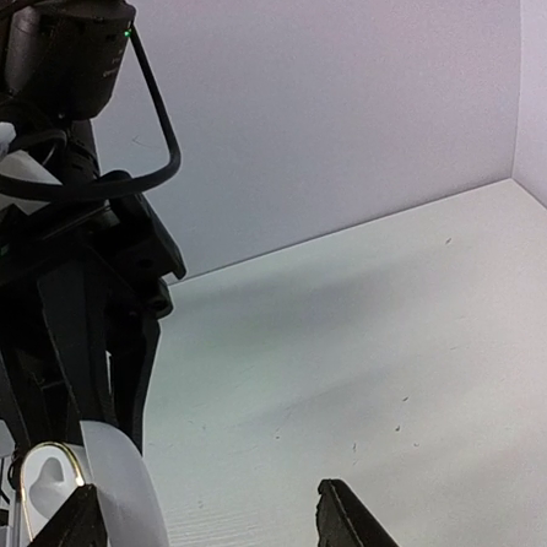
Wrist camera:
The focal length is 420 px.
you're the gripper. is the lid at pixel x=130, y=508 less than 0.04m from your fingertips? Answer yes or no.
yes
